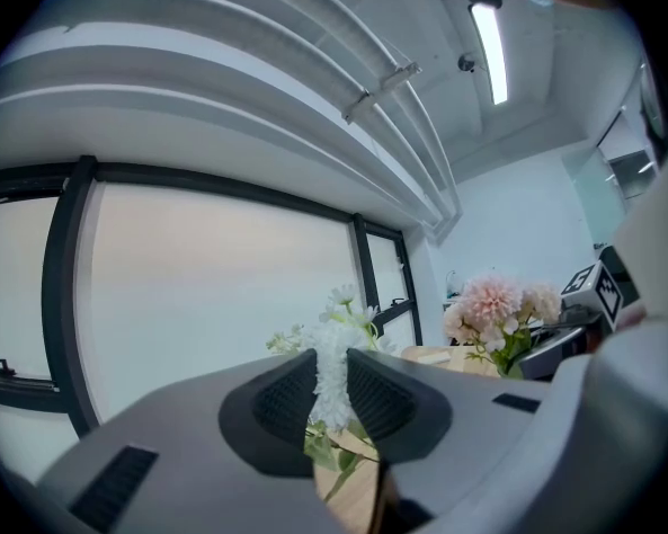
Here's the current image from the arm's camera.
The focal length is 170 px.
**Question:** From where this photo was taken, how far away is the point at (393,188)?
**Answer:** About 1465 millimetres

**Question:** From where this photo was taken, how far away is the point at (367,243)?
**Answer:** About 1409 millimetres

**Question:** From where this photo was taken, how far away is the point at (188,198)?
**Answer:** About 613 millimetres

**Question:** From where this photo was taken, how far away is the point at (385,149)?
**Answer:** About 937 millimetres

